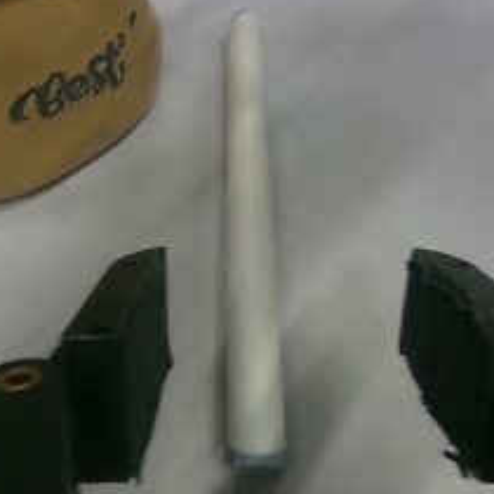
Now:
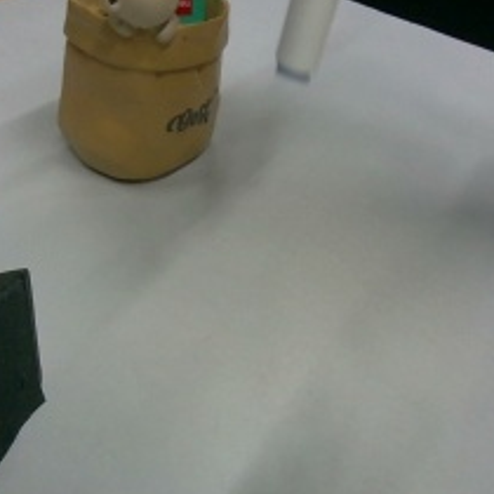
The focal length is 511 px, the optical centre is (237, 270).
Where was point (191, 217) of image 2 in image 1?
[79, 286]
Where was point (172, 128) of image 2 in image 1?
[26, 113]
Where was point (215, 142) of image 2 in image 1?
[166, 101]
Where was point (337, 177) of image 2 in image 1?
[384, 183]
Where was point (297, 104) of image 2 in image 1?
[337, 13]
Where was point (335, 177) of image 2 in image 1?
[379, 183]
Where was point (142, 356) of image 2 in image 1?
out of view
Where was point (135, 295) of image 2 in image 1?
out of view
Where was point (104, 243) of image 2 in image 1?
out of view
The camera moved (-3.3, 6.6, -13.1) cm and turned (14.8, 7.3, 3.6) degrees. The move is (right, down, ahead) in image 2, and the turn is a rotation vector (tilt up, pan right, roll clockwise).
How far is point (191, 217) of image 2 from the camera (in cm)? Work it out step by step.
Match in image 1: (79, 286)
Lens distortion: small
Without the rotation = (79, 286) rotated by (-14.8, -7.3, -3.6) degrees = (0, 440)
Shift in y = 440 − 217 = 223 px
Pixels from centre = 440 − 270 = 170 px
Depth = (focal length × move down − pixels from centre × move ahead) ÷ shift = (511 × 6.6 − 170 × (-13.1)) ÷ 223 = (3372.6 − (-2227)) ÷ 223 = 5599.6 ÷ 223 = 25.1 cm
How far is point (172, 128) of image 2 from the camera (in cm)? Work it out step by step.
Match in image 1: (26, 113)
Lens distortion: small
Without the rotation = (26, 113) rotated by (-14.8, -7.3, -3.6) degrees = (-50, 260)
Shift in x = -50 − 172 = -222 px
Pixels from centre = -50 − 237 = -287 px
Depth = (focal length × move right − pixels from centre × move ahead) ÷ shift = (511 × (-3.3) − (-287) × (-13.1)) ÷ (-222) = (-1686.3 − 3759.7) ÷ (-222) = -5446 ÷ (-222) = 24.5 cm
